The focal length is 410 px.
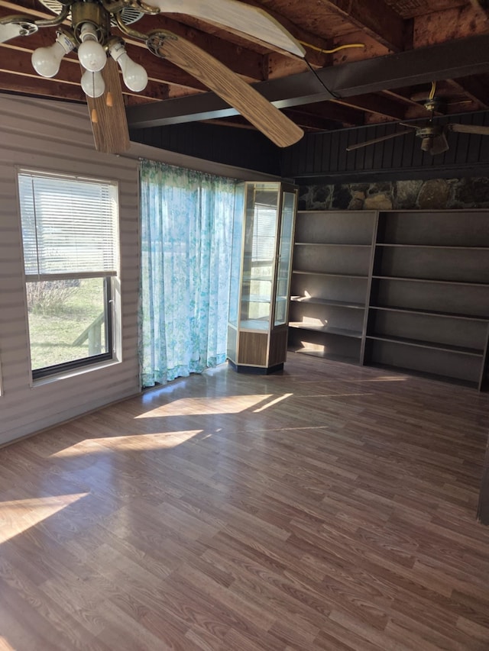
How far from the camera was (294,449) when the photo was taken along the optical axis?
3.41 metres

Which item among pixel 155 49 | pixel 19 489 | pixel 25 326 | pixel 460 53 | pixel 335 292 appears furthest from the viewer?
pixel 335 292

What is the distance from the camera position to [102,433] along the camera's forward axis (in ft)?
11.6

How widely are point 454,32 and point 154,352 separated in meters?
3.64

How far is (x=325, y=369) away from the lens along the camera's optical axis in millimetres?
5559

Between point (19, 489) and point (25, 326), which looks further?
point (25, 326)

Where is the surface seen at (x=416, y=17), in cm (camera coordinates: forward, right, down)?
(217, 91, -162)

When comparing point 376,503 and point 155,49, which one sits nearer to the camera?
point 155,49

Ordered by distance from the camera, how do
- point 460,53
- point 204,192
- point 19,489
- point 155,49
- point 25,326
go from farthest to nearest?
point 204,192
point 25,326
point 19,489
point 460,53
point 155,49

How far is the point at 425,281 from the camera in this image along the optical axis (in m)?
5.08

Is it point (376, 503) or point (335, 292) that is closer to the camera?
point (376, 503)

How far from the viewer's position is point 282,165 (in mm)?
5836

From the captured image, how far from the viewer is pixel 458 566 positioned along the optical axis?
2.25 m

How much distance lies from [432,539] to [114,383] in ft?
9.96

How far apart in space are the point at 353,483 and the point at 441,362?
3092 mm

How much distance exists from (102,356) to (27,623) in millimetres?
2515

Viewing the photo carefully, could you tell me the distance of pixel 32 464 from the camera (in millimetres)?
3041

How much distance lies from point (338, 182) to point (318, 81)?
3469 millimetres

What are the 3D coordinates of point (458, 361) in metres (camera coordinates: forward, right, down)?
(5.26, 2.73, 0.46)

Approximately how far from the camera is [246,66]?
2596mm

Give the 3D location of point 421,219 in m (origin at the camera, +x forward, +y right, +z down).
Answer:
(5.29, 2.27, -1.36)

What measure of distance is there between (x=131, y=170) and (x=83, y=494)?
2.87 metres

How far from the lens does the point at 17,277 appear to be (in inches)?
125
